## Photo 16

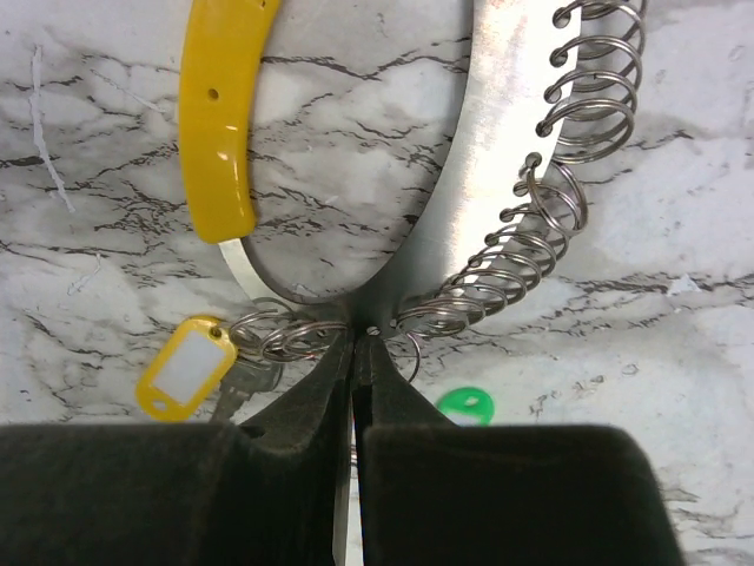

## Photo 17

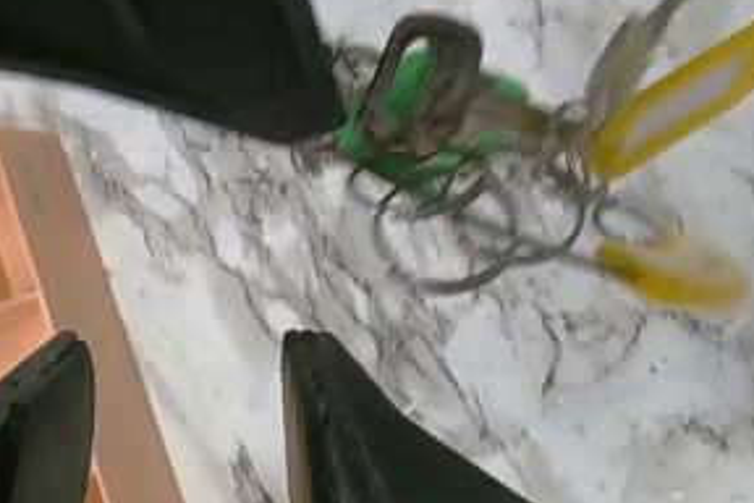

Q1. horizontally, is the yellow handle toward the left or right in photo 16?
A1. left

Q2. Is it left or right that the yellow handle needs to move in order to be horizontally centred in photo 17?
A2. left

